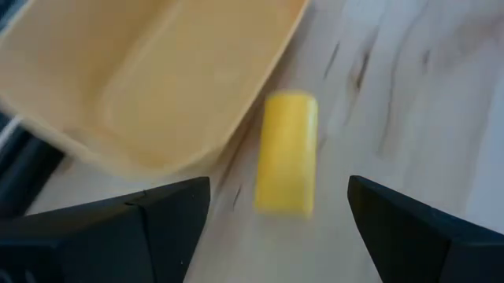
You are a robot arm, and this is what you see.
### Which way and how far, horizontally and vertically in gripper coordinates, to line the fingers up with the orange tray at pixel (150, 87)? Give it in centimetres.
The gripper should go 7.6 cm to the left and 3.4 cm up.

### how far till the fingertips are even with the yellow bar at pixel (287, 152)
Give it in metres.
Roughly 0.015 m ahead of the tips.

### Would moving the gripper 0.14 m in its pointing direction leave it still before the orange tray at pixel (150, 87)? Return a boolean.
false

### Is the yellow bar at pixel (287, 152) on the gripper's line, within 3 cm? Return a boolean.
true

